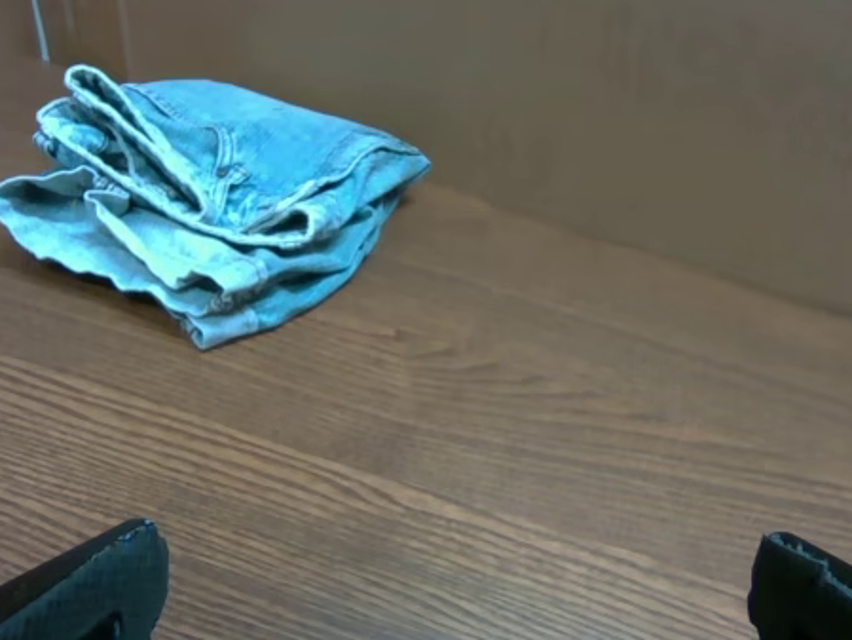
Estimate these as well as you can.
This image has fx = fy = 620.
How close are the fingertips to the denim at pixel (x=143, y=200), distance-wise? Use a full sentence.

Distance from the claw tips to the denim is estimated at 0.36 m.

